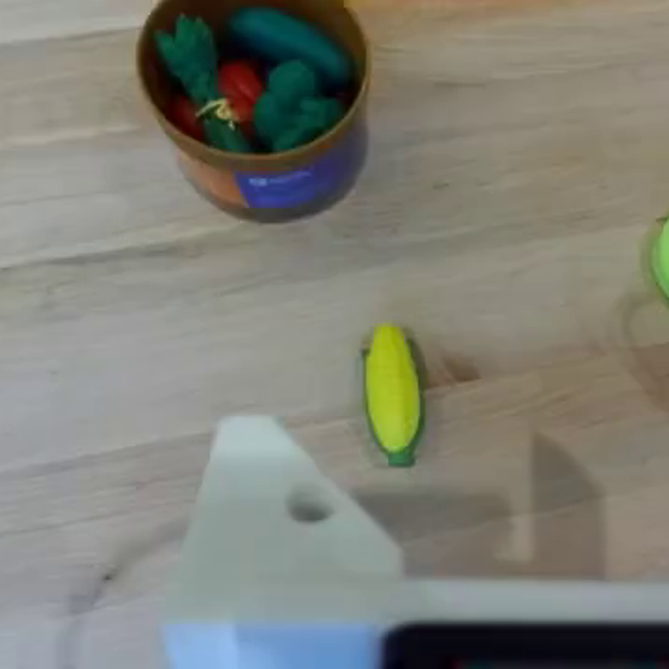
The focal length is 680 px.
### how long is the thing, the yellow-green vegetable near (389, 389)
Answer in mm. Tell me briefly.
I make the yellow-green vegetable near (389, 389) about 88 millimetres.

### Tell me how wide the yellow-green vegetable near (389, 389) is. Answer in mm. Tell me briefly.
It measures about 38 millimetres.

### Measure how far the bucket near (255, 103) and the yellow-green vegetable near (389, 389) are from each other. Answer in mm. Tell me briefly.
The distance is about 201 millimetres.

